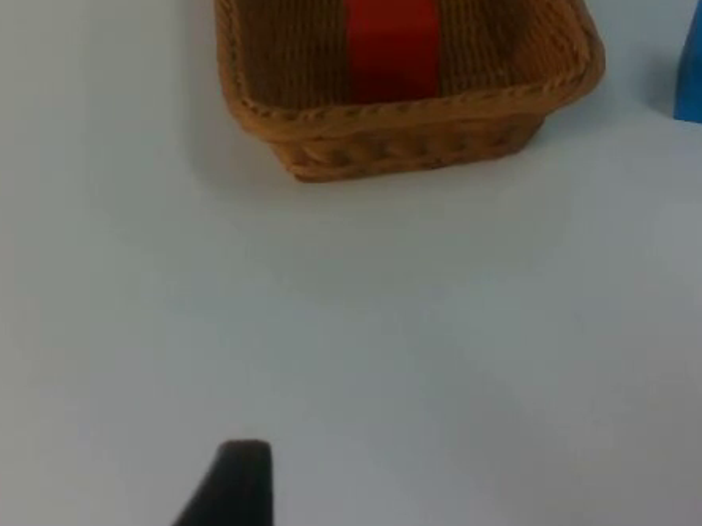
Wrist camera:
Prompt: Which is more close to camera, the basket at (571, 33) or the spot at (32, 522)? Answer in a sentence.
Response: That would be the spot at (32, 522).

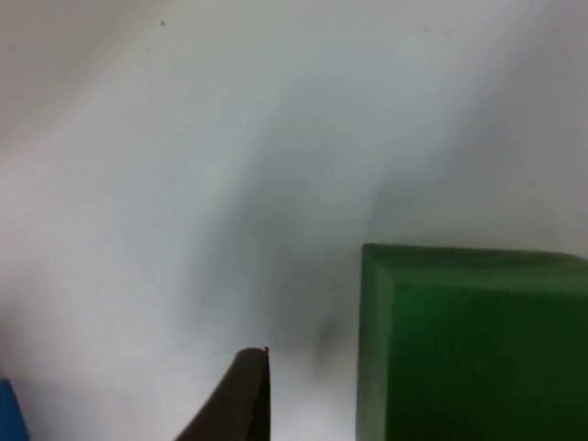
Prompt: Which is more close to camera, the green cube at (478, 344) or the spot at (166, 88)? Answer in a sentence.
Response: That would be the green cube at (478, 344).

